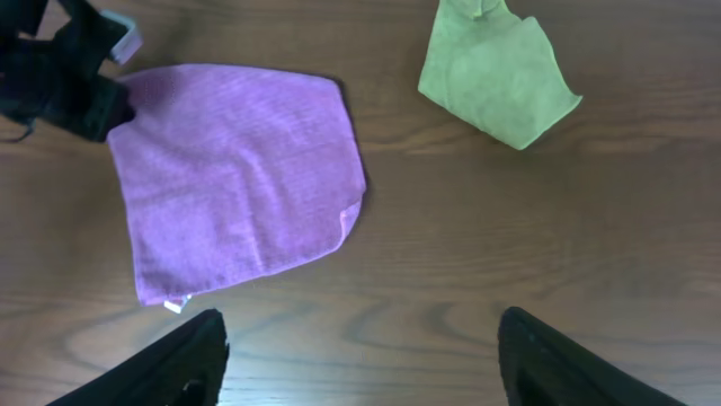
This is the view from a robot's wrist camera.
Tell me how wide the purple cloth at <237, 157> is. Answer in cm. Just the number. -> 29.2
What is the depth value of the green cloth at <491, 78>? Answer in cm. Just the number. -> 44.7
The purple cloth at <237, 157> — depth? Answer in cm. Just the number. -> 45.4
